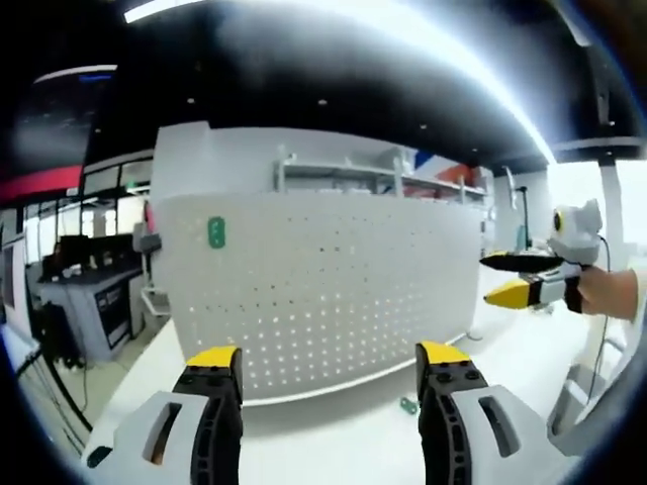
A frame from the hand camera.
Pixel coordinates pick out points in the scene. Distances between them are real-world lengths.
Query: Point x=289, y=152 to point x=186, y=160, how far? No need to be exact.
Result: 1.4 m.
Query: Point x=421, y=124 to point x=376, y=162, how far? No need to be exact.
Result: 1.0 m.
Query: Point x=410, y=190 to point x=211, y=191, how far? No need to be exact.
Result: 3.1 m.
